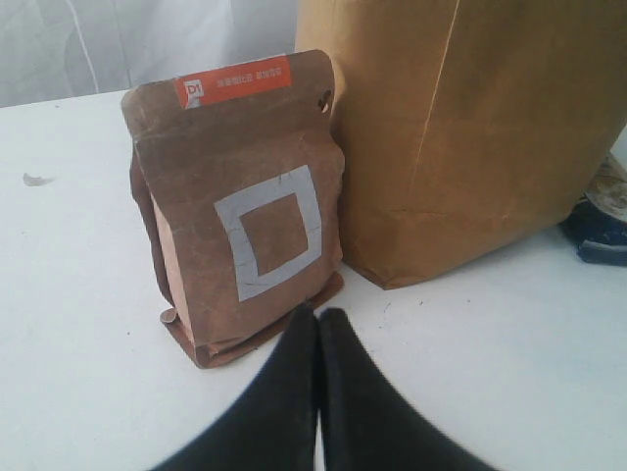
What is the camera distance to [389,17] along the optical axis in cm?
26.1

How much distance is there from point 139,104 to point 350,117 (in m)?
0.131

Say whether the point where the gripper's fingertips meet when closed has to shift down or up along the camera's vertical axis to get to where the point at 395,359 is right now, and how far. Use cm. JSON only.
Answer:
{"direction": "down", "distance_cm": 6.0}

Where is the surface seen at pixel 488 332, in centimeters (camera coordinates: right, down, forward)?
(11.9, 8.0, 32.8)

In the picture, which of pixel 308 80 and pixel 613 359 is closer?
pixel 308 80

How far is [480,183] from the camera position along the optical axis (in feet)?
1.094

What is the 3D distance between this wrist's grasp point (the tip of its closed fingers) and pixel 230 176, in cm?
14.9

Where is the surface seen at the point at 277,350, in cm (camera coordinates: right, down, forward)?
(-0.7, 2.7, 9.4)

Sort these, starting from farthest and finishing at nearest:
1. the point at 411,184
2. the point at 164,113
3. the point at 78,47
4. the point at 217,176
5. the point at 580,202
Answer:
1. the point at 78,47
2. the point at 580,202
3. the point at 411,184
4. the point at 217,176
5. the point at 164,113

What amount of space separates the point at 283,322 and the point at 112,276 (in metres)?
0.139

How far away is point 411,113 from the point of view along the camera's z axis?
293 mm

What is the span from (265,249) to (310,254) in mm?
39

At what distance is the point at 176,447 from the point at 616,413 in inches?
9.78

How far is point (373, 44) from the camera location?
0.269 meters

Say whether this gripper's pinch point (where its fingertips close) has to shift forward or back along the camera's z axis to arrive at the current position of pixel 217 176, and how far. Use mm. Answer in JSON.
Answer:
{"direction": "forward", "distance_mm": 127}

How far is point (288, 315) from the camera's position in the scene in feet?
1.075

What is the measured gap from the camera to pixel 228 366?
29.8 centimetres

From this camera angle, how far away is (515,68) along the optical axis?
0.289 m

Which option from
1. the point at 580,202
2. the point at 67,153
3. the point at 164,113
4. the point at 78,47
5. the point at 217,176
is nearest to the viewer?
the point at 164,113

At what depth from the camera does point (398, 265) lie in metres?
0.351

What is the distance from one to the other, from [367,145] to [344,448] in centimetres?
25.6

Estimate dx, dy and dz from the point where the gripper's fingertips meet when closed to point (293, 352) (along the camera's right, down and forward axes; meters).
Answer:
(-0.005, -0.005, -0.027)

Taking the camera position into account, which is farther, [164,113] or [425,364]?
[425,364]

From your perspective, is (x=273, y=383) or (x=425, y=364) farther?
(x=425, y=364)

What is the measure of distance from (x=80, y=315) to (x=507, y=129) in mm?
310

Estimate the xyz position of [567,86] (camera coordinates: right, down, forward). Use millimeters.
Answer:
(162, -80, 308)

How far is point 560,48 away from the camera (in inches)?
11.41
